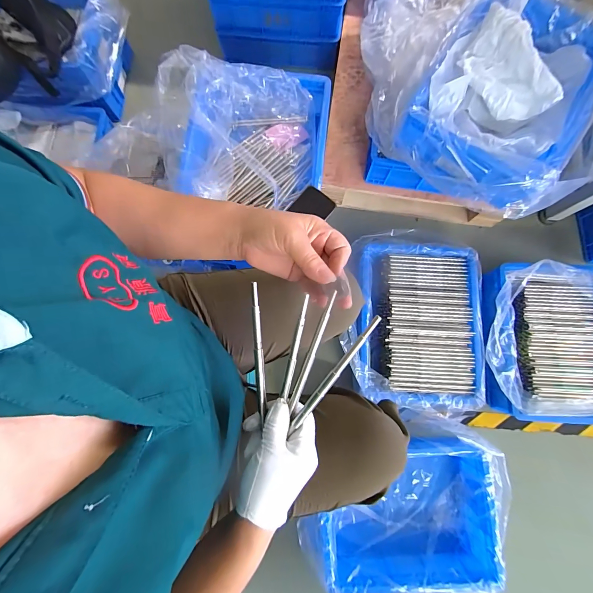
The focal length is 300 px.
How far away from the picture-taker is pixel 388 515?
2.653 feet

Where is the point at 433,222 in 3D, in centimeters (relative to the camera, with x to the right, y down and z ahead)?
(43.7, -23.6, 95.5)

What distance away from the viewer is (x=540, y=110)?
23.71 inches

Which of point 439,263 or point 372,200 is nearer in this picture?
point 439,263

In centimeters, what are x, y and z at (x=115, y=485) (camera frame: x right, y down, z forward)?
(-9.4, 9.7, 15.4)

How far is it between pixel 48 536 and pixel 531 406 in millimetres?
929

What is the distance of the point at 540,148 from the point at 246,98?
0.610 meters

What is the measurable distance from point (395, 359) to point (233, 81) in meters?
0.752

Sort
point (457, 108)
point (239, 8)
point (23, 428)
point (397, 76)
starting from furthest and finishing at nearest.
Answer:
point (239, 8) > point (397, 76) > point (457, 108) > point (23, 428)

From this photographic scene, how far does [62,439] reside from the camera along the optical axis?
0.520 feet

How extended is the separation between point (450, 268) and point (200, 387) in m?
0.774

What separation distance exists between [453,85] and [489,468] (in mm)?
863

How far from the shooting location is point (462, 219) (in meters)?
0.935

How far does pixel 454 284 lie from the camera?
81.5 centimetres

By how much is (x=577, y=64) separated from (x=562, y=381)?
0.741m

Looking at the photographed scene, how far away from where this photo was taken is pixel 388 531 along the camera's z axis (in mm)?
806

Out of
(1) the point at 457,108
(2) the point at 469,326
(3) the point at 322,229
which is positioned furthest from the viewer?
(2) the point at 469,326

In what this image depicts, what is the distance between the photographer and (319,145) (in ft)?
2.282

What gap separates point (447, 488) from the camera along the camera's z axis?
0.833 meters

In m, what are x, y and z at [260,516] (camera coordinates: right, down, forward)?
(-0.033, 0.200, 0.272)

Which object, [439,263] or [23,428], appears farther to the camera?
[439,263]

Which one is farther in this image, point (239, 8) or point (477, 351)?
point (239, 8)

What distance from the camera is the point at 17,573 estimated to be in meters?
0.119
